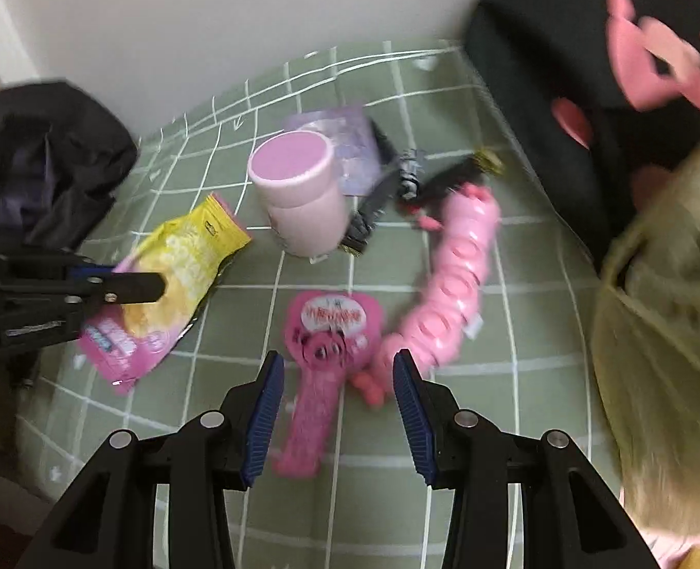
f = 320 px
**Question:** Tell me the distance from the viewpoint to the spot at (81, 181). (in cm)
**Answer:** Roughly 25.8 cm.

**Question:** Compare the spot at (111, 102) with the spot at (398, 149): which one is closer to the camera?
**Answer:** The spot at (398, 149).

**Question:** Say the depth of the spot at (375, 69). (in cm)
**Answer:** Roughly 21.5 cm.

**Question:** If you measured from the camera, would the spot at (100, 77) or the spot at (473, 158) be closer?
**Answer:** The spot at (473, 158).

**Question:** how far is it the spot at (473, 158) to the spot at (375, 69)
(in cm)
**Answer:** Roughly 11.2 cm.

